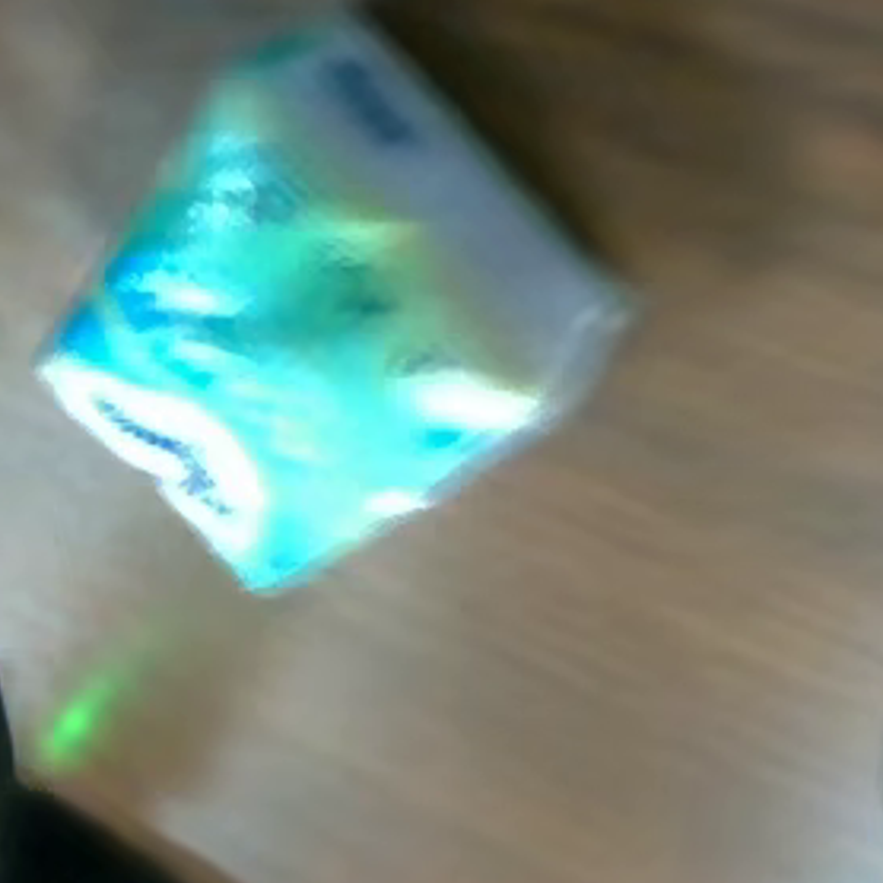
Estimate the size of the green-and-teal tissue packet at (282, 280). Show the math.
Actual size: about 4.9 cm
Edge pixels: (167, 165), (472, 471)
Size in the image = sqrt((472 - 167)^2 + (471 - 165)^2) = 432 px
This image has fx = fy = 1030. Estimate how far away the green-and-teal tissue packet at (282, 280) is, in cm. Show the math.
Distance = focal length * actual size / size in the image = 1030 * 4.9 / 432 = 11.7 cm
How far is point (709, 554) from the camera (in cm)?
15.0
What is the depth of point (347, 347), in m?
0.114
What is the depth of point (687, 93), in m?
0.114
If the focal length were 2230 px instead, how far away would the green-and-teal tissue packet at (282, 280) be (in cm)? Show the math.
Distance = focal length * actual size / size in the image = 2230 * 4.9 / 432 = 25.3 cm
